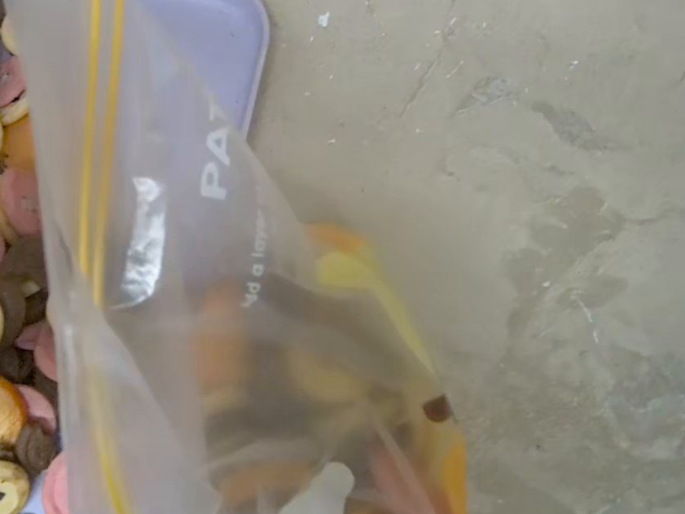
- What depth would a depth sensor at the camera report for the point at x=535, y=154? Use mm. Leave out the unit.
= 283
- Estimate depth: the point at x=30, y=445. Use mm. Leave out the unit.
= 186
- Depth estimate for the point at x=37, y=428, please. Use mm. Leave out the unit.
= 189
